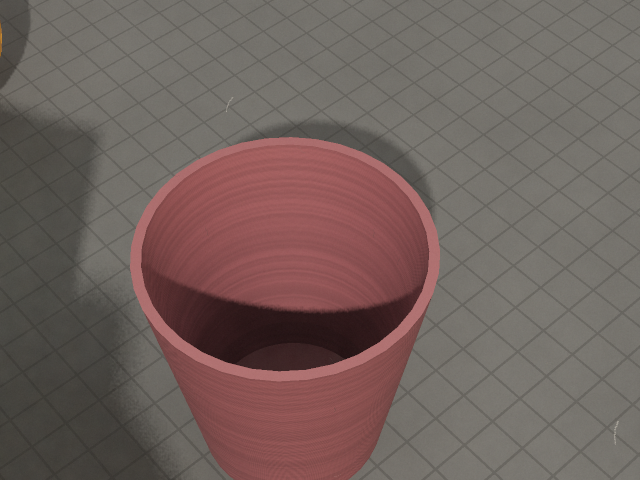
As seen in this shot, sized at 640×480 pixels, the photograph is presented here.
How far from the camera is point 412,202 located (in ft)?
1.102

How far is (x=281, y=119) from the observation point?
48.3 cm

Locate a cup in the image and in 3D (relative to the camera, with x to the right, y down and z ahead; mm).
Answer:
(286, 300), at (-11, 20, 395)

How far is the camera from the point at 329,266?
0.381 m

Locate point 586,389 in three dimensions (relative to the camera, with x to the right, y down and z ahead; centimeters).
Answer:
(9.1, 5.1, 40.2)

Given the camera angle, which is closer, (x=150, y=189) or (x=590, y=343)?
(x=590, y=343)

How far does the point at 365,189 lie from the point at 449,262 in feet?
0.309

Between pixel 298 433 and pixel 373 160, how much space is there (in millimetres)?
82

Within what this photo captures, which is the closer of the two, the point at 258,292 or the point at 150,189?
the point at 258,292

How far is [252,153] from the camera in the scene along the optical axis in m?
0.351

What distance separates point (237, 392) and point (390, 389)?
52 millimetres

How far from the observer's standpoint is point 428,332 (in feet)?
1.367

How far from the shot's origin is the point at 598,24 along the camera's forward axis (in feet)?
1.702

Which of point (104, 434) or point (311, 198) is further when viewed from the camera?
point (104, 434)

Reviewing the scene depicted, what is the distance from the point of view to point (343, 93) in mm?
492

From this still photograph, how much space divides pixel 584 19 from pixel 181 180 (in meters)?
0.251

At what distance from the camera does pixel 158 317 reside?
311 millimetres

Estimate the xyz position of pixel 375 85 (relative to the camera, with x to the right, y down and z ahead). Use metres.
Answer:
(0.023, -0.065, 0.495)
